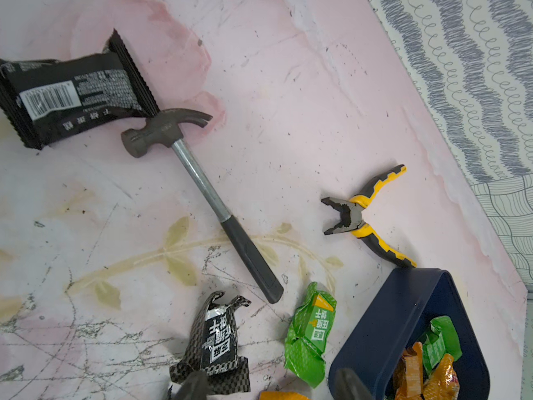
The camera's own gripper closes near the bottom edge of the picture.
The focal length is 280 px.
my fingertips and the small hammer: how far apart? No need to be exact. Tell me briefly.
About 169mm from the small hammer.
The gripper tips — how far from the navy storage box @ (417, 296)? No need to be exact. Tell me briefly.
Something like 255mm.
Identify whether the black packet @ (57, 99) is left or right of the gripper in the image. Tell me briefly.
Confirmed: left.
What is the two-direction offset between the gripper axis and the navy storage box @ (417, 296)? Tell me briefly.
You'd move 157mm right and 104mm down.
